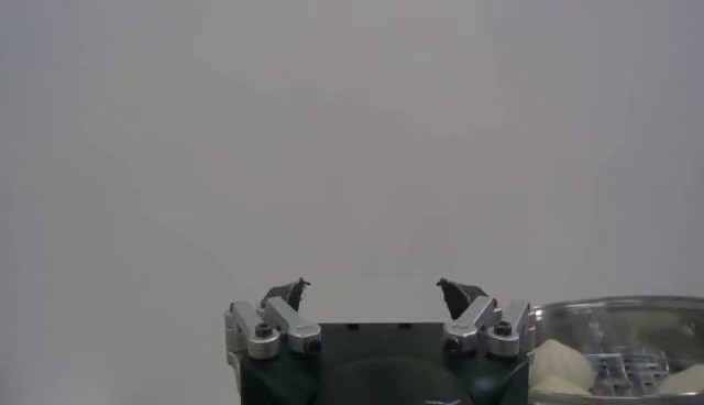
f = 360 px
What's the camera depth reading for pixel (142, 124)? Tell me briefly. Around 25.4 inches.
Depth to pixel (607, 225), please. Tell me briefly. Maybe 26.1 inches.
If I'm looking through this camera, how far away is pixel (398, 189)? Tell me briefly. 26.2 inches or so.
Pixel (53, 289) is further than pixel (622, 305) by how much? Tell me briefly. Around 7.3 inches, I think.
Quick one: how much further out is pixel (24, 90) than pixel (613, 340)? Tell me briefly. Close to 6.8 inches.
